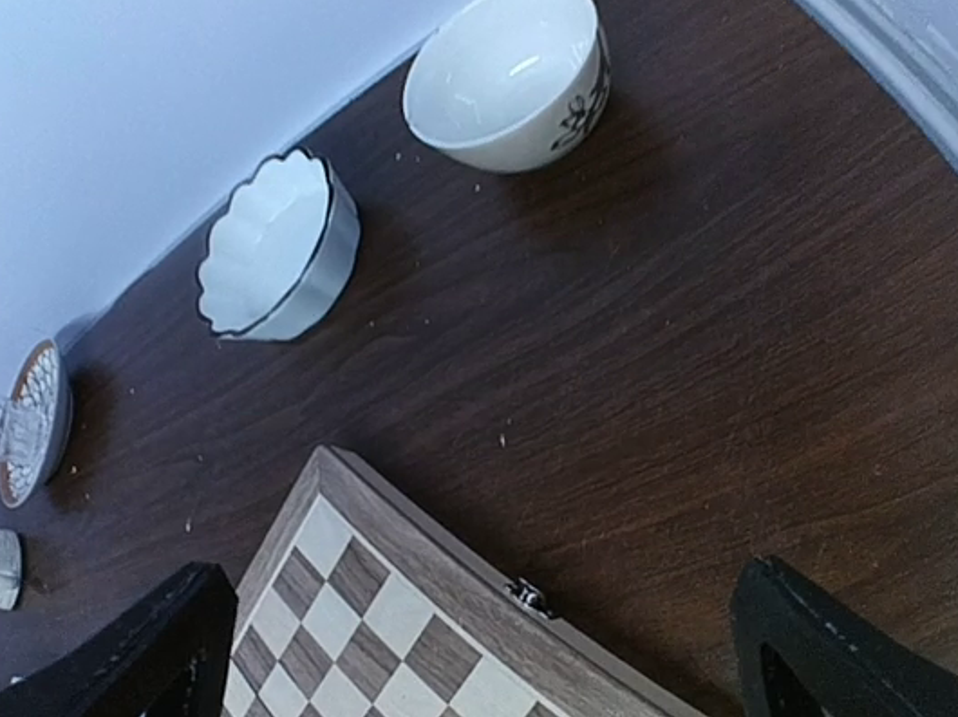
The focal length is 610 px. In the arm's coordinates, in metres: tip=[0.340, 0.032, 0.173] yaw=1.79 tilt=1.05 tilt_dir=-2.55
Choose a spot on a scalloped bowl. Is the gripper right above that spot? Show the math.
Scalloped bowl: pixel (277, 266)
Where the gripper would land: (704, 589)
Offset right in the image ≈ -0.259 m
Offset up in the image ≈ 0.229 m
Image right, in the arm's axes = (cos(yaw), sin(yaw)) = (cos(1.79), sin(1.79)) = (-0.217, 0.976)
Image up, in the arm's axes = (-sin(yaw), cos(yaw)) = (-0.976, -0.217)
Move = offset right · image right + offset up · image up = -0.259 · (-0.217, 0.976) + 0.229 · (-0.976, -0.217) = (-0.167, -0.302) m
New position = tip + move = (0.340, 0.032) + (-0.167, -0.302) = (0.173, -0.270) m
Distance to move = √((-0.167)² + (-0.302)²) = 0.345 m
Lined up (within 0.02 m)? 0.345 ≥ 0.02, so no
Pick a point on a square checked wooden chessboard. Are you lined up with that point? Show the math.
Square checked wooden chessboard: pixel (342, 642)
Where the gripper would land: (704, 589)
Offset right in the image ≈ -0.166 m
Offset up in the image ≈ -0.020 m
Image right, in the arm's axes = (cos(yaw), sin(yaw)) = (cos(1.79), sin(1.79)) = (-0.217, 0.976)
Image up, in the arm's axes = (-sin(yaw), cos(yaw)) = (-0.976, -0.217)
Move = offset right · image right + offset up · image up = -0.166 · (-0.217, 0.976) + (-0.020) · (-0.976, -0.217) = (0.056, -0.158) m
New position = tip + move = (0.340, 0.032) + (0.056, -0.158) = (0.396, -0.126) m
Distance to move = √(0.056² + (-0.158)²) = 0.168 m
Lined up (within 0.02 m)? 0.168 ≥ 0.02, so no
